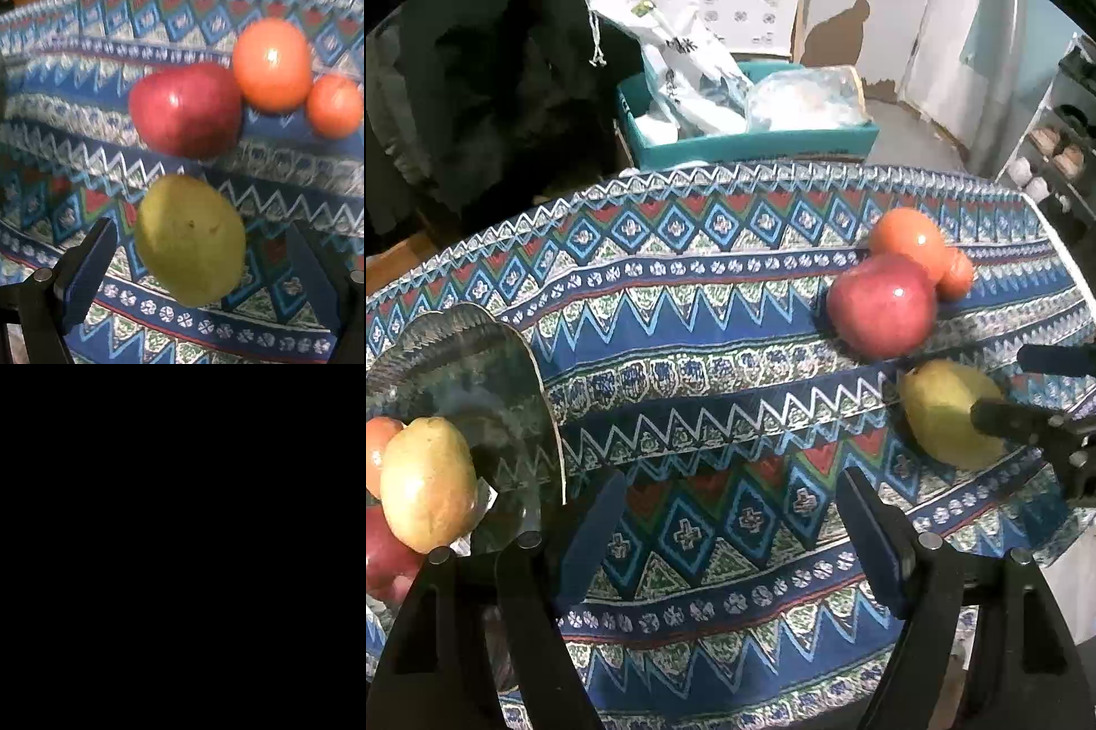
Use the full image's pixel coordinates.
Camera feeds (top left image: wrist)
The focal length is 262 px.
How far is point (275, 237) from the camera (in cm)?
17.1
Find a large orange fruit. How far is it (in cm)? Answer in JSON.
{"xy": [271, 63], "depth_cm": 15.1}
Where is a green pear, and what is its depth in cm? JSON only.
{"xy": [190, 241], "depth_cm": 11.8}
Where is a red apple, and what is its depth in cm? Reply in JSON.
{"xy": [186, 110], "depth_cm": 14.1}
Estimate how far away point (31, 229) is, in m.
0.182
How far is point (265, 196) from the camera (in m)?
0.182
